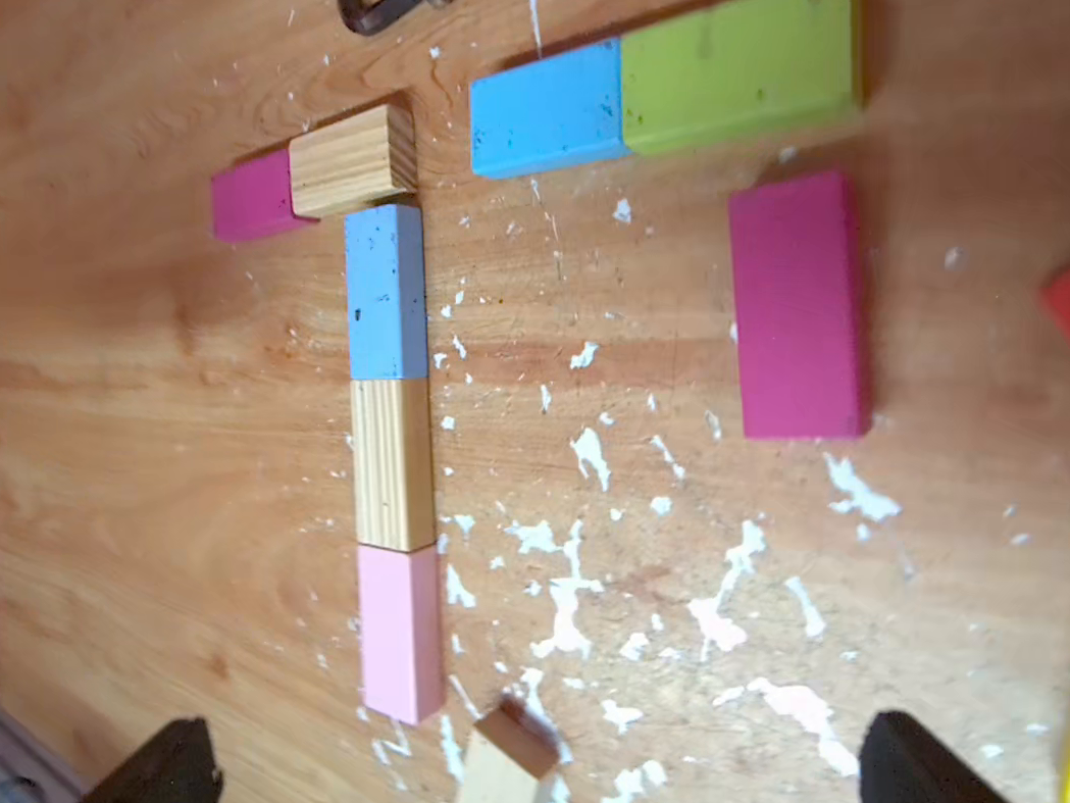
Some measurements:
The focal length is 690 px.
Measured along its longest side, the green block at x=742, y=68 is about 6.2 cm.
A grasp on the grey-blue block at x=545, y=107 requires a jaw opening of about 3.2 cm.
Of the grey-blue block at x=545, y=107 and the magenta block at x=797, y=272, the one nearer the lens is the magenta block.
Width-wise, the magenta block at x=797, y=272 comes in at 2.9 cm.
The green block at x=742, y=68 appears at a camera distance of 17.7 cm.
